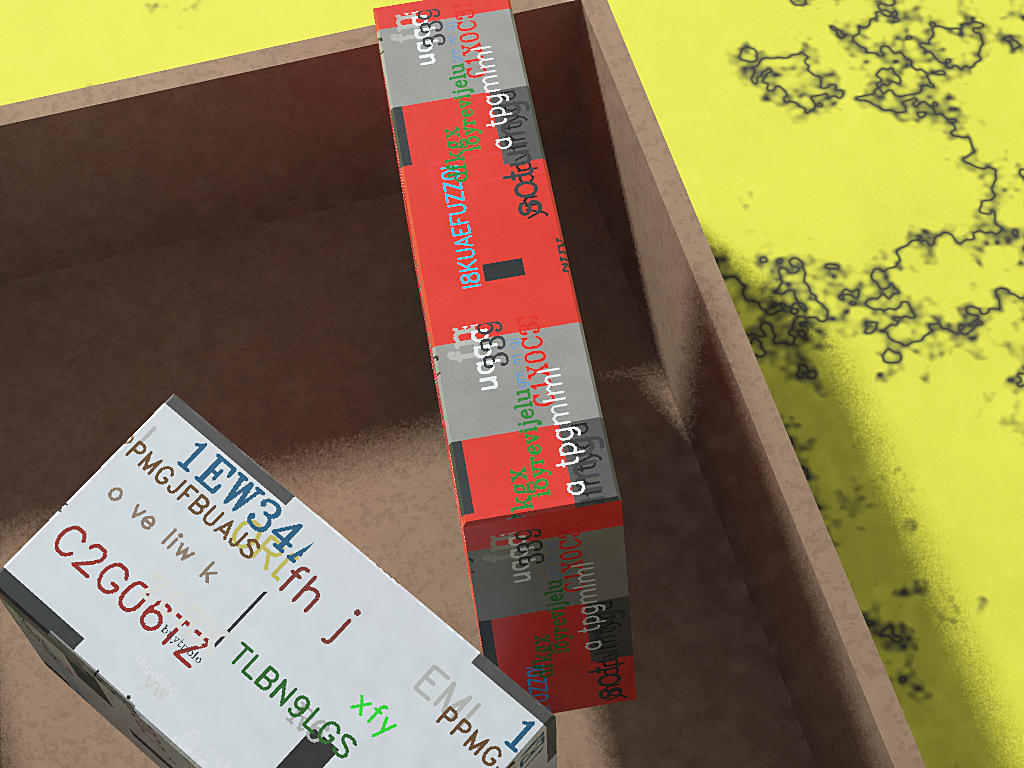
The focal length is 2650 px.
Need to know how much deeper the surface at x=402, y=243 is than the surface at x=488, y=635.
Relative to the camera, the surface at x=402, y=243 is deeper than the surface at x=488, y=635 by 18.2 cm.

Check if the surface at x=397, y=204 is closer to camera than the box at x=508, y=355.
No.

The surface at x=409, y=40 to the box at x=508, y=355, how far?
The surface at x=409, y=40 and the box at x=508, y=355 are 11.4 cm apart.

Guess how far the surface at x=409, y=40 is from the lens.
From where the picture was taken, the surface at x=409, y=40 is about 71.4 cm away.

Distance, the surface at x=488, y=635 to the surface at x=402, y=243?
The vector from the surface at x=488, y=635 to the surface at x=402, y=243 has a length of 21.2 cm.

